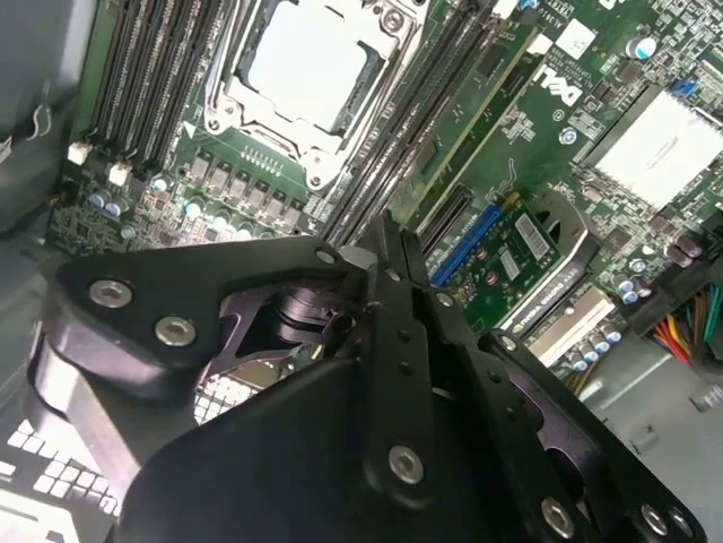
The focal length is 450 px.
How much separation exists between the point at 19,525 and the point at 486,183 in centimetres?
24.1

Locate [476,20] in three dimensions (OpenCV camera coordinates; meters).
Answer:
(0.049, -0.104, 0.186)

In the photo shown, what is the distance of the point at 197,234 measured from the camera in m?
0.245

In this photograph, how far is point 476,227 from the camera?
0.235 m

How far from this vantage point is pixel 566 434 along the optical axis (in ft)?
0.337

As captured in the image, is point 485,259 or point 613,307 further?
point 613,307

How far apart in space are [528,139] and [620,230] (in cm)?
7.4

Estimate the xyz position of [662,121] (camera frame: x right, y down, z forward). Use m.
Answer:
(0.134, -0.065, 0.196)

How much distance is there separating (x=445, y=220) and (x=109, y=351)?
189 mm

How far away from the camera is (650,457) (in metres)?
0.227

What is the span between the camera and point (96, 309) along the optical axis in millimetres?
69

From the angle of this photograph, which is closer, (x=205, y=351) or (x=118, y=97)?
(x=205, y=351)

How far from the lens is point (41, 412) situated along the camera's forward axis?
0.258ft

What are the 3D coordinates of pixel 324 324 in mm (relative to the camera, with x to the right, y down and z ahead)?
(-9, 15, 118)

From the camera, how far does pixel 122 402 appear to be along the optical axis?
68mm

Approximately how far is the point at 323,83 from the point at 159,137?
0.282 ft

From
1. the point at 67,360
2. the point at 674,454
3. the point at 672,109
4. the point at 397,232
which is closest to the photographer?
the point at 67,360

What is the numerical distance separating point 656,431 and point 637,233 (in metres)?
0.104

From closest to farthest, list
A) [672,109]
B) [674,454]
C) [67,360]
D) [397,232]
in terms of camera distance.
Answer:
[67,360] → [397,232] → [672,109] → [674,454]

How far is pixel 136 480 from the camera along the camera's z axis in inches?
2.16

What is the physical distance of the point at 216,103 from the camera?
0.209 metres

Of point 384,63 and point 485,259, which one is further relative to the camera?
point 485,259

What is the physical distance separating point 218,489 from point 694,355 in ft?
0.793
